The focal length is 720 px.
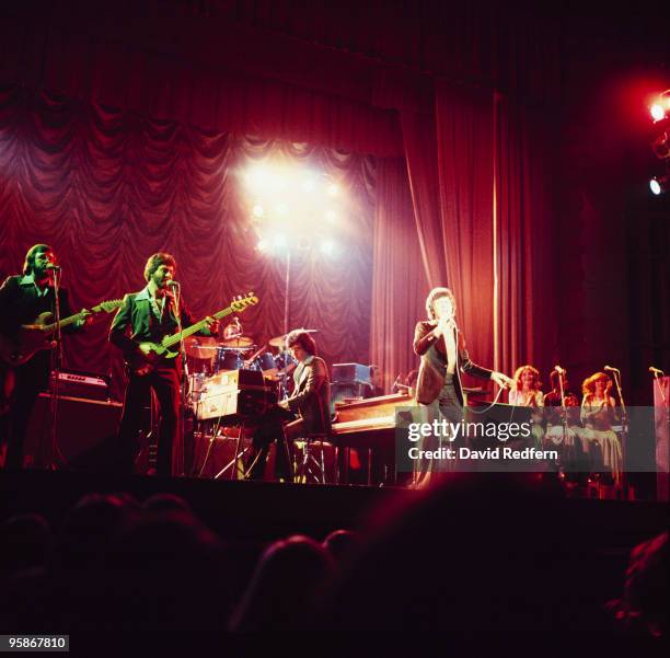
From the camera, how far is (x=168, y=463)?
5383 mm

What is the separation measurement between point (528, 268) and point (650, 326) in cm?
261

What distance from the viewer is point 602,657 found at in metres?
1.39

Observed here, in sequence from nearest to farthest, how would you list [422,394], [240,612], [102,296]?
[240,612] < [422,394] < [102,296]

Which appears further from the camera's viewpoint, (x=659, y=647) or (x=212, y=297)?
(x=212, y=297)

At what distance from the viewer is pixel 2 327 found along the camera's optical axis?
547cm

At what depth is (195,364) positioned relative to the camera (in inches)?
452

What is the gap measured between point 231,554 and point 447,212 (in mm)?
8876

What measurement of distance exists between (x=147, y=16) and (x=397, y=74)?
3625 millimetres

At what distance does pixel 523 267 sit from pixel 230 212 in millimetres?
5060

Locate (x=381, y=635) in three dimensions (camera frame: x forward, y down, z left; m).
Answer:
(1.20, 0.51, -0.08)

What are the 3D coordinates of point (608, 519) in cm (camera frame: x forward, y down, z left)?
(419, 110, -158)

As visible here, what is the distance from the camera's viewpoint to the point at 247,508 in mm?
3766

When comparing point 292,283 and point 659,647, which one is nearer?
point 659,647

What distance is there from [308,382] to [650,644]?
6076mm

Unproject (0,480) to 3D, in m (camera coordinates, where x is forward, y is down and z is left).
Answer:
(3.35, 0.70, 1.55)

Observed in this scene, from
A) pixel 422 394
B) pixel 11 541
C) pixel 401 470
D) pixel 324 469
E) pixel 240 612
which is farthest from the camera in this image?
pixel 324 469

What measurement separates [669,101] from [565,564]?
931 cm

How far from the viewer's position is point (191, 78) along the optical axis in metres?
11.0

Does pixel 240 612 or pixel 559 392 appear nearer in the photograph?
pixel 240 612

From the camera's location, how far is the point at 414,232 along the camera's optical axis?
13.2 meters

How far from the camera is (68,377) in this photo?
7.92 m

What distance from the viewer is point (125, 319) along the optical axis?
558cm
